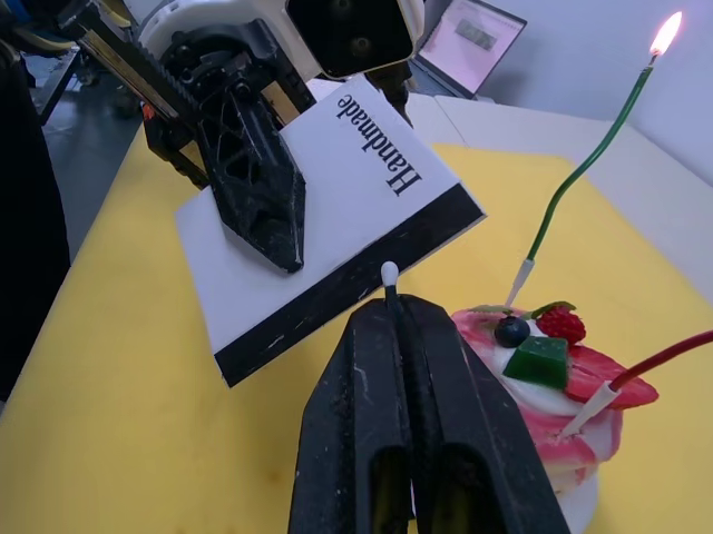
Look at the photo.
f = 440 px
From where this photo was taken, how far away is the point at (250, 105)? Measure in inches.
That's 5.8 in.
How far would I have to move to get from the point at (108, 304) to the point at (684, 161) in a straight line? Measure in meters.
Approximately 0.830 m.
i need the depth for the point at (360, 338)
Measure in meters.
It's 0.076 m away.
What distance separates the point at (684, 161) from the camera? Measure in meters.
0.696 m from the camera.
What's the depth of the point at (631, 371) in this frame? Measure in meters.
About 0.163 m.
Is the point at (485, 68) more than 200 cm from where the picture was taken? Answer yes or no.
no
